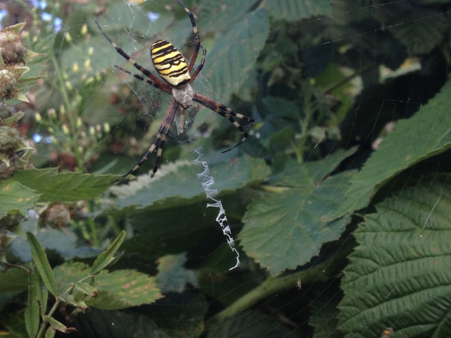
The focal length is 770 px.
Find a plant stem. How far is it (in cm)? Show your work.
Pixel: (284, 285)
Edges: (216, 316), (345, 258)
Span in the image = sqrt((345 - 216)**2 + (316 - 258)**2) = 141 px
Physical span ~ 4.3 cm
Distance = focal length * physical span / span in the image = 770 * 4.3 / 141 = 23.5 cm
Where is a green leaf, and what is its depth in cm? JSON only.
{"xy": [447, 120], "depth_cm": 20.8}
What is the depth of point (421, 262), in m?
0.202
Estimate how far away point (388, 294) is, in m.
0.201
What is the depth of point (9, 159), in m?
0.192
